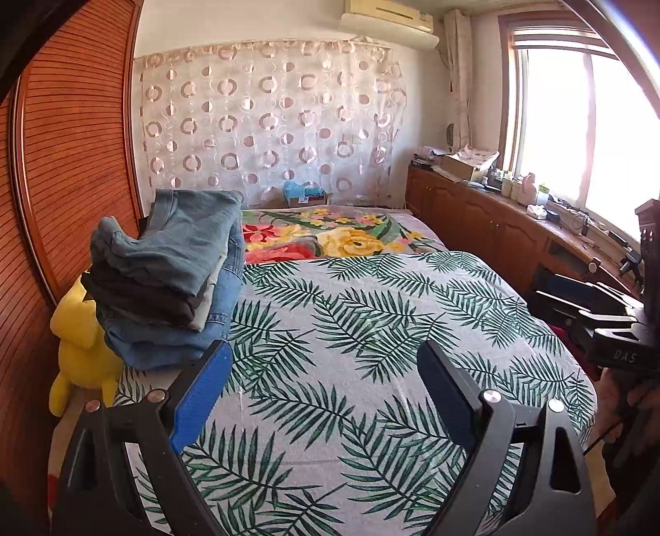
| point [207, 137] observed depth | 5.3 feet |
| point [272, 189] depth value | 6.5 feet |
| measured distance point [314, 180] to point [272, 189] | 1.2 feet |
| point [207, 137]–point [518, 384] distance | 7.2 feet |
